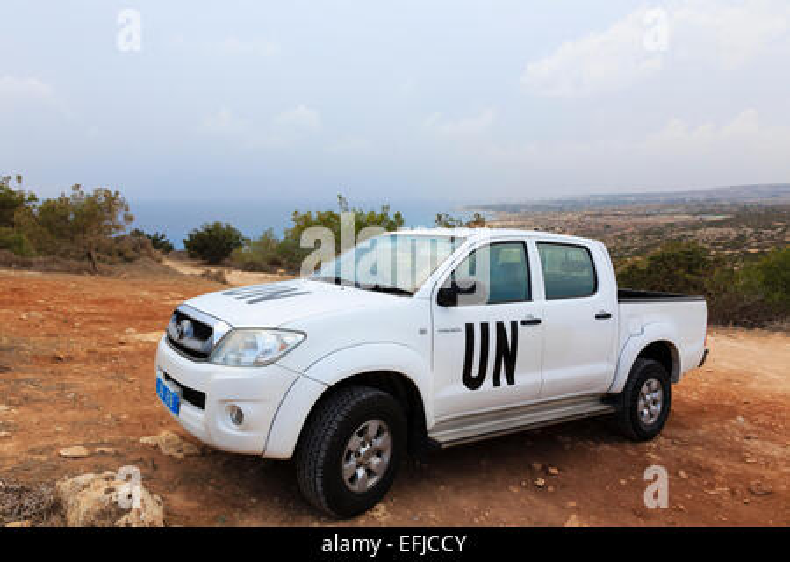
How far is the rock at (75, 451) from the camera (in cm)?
407.4
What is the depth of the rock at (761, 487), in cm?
442.0
